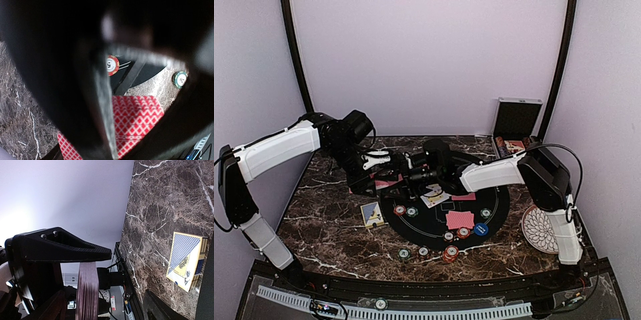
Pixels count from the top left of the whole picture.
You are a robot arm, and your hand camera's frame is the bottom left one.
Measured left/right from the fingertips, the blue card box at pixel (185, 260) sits 131 millimeters right.
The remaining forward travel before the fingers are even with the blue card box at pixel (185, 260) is 60 millimeters.
